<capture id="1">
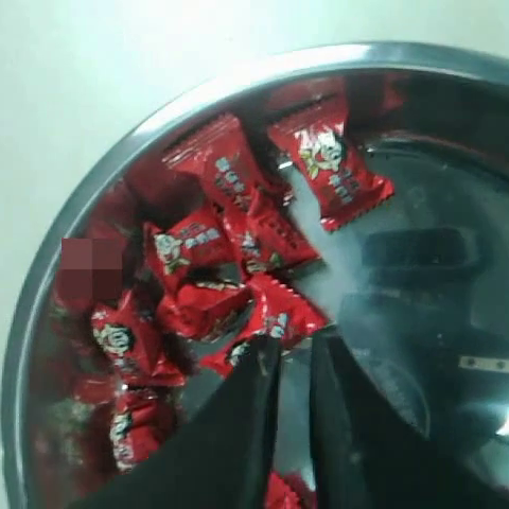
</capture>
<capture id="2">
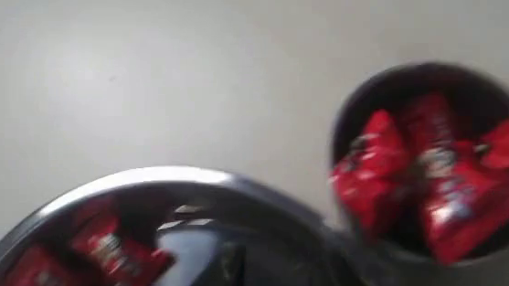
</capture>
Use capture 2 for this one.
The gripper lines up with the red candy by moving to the left.
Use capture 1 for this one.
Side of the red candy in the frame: right.
